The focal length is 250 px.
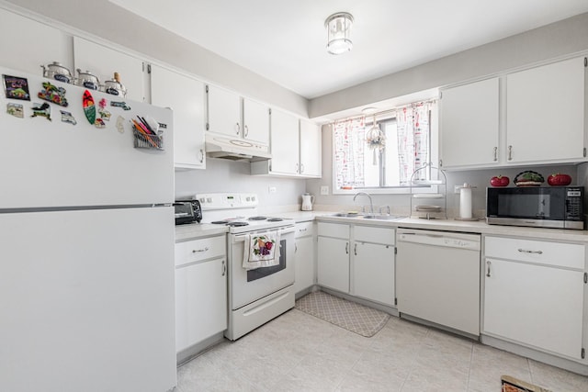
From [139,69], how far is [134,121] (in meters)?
0.83

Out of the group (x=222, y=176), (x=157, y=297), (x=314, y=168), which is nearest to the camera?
(x=157, y=297)

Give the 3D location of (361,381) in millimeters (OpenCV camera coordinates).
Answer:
(446, 1227, 1645)

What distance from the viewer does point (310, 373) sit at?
1.72 metres

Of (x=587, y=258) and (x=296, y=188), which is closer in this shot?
(x=587, y=258)

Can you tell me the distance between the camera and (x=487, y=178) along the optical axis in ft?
8.09

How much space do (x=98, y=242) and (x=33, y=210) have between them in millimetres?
280

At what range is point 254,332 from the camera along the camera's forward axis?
221 centimetres

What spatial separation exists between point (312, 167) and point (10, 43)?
292 centimetres

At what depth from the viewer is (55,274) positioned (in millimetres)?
1127

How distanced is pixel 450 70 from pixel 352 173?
1.56m

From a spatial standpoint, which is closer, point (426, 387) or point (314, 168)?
point (426, 387)

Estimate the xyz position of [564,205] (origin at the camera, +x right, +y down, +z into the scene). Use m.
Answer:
(2.00, 0.07, 1.84)

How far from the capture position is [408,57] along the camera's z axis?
246 centimetres

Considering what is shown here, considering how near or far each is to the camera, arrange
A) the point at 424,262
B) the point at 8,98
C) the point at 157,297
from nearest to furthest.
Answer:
the point at 8,98 → the point at 157,297 → the point at 424,262

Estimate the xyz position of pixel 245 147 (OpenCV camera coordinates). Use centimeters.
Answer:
(-48, -49, 249)

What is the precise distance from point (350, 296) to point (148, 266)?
2.20 metres

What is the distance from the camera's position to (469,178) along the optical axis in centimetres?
256

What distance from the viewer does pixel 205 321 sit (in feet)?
6.27

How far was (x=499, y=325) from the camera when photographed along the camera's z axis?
192 cm

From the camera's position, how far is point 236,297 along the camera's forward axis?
6.86 feet

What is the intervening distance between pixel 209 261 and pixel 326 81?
241cm

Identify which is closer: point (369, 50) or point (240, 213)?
point (369, 50)
